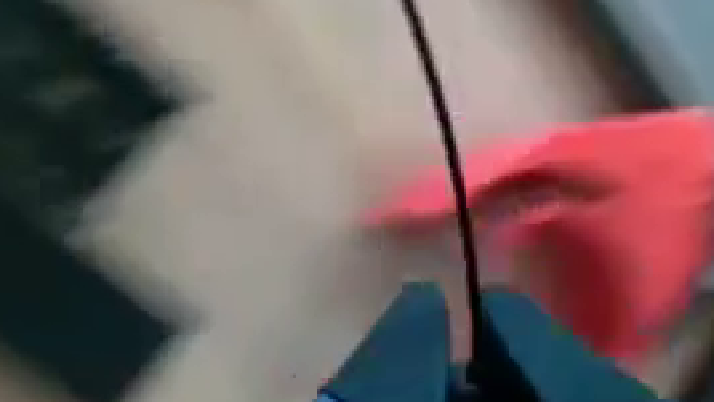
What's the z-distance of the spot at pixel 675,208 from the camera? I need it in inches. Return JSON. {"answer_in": 13.2}
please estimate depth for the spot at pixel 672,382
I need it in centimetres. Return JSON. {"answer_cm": 39.1}
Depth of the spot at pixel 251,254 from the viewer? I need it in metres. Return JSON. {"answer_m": 0.329}
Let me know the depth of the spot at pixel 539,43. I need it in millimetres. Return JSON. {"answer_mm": 390}
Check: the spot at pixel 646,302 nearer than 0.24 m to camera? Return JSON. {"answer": false}
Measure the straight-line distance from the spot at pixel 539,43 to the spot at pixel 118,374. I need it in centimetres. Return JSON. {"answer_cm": 22.9}
